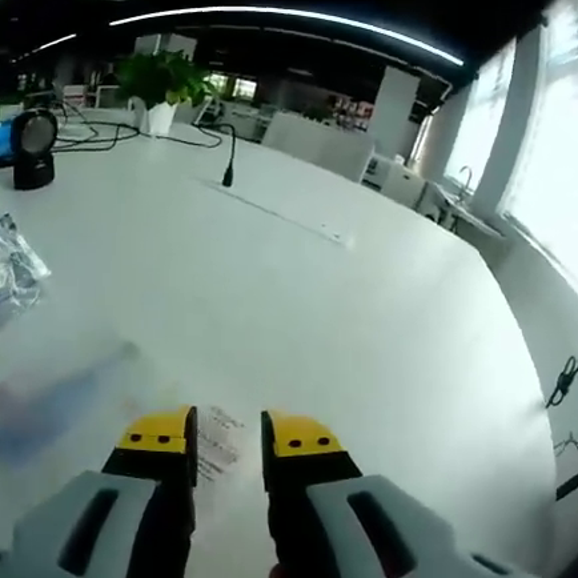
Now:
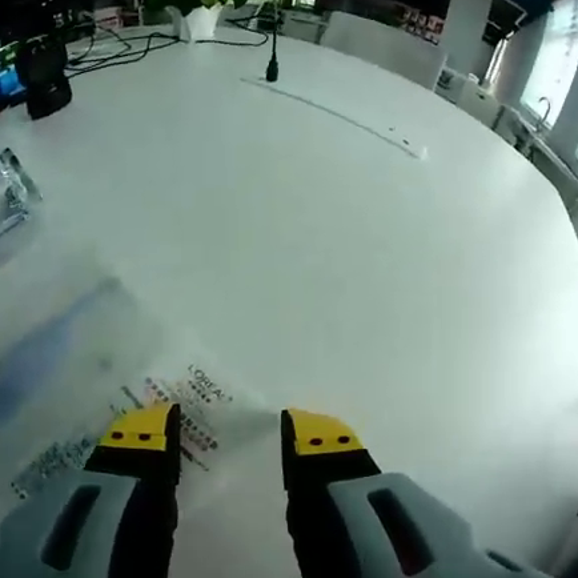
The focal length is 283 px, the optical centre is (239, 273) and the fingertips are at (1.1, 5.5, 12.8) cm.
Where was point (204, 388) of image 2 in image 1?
[223, 419]
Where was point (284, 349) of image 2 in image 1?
[272, 390]
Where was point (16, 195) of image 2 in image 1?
[21, 261]
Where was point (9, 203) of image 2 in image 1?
[15, 268]
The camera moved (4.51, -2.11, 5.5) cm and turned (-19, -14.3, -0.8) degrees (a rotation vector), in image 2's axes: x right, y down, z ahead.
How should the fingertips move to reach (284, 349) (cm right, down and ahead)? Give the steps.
In image 1: (272, 390)
Lens distortion: too large to triangulate
Estimated depth: about 14.1 cm
Right of the camera = (x - centre x) * depth / focal length = (284 - 239) * 14.1 / 283 = 2.2 cm
Down from the camera = (y - centre y) * depth / focal length = (349 - 273) * 14.1 / 283 = 3.8 cm
From the fingertips = (right, down, depth) - fingertips = (2.2, 3.8, 14.1) - (1.1, 5.5, 12.8) = (1.1, -1.7, 1.3) cm
Would closing now pinch that exact spot? maybe
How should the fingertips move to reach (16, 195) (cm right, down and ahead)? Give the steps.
In image 1: (21, 261)
Lens distortion: too large to triangulate
Estimated depth: about 19.1 cm
Right of the camera: about -20.4 cm
Down from the camera: about -7.2 cm
From the fingertips = (right, down, depth) - fingertips = (-20.4, -7.2, 19.1) - (1.1, 5.5, 12.8) = (-21.5, -12.7, 6.3) cm
Would closing now pinch that exact spot? no
